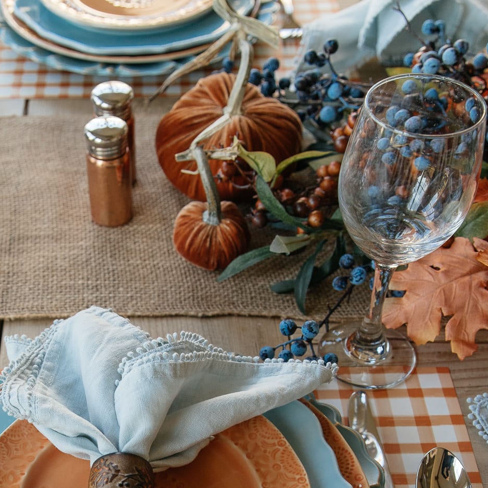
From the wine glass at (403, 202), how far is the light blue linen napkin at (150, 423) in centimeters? 24.0
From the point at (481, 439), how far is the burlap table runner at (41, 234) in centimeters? 42.8
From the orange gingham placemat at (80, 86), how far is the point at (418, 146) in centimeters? 56.3
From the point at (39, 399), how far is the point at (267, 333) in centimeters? 25.6
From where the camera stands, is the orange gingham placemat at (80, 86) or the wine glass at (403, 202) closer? wine glass
